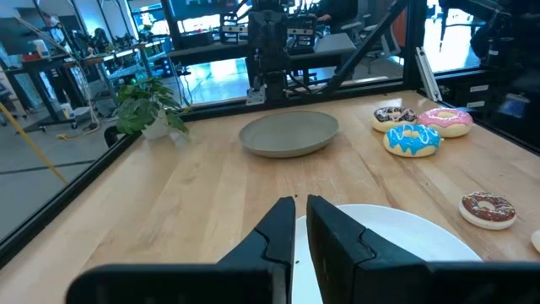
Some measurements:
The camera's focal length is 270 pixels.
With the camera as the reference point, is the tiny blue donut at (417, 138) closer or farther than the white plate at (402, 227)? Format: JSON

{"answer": "farther"}

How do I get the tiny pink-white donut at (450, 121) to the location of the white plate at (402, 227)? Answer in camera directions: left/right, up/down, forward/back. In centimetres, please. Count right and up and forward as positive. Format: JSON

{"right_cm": -15.8, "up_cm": -13.0, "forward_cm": -16.2}

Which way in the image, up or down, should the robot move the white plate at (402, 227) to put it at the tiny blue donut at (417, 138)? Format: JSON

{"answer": "up"}

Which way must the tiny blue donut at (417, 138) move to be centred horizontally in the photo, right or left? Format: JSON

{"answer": "left"}

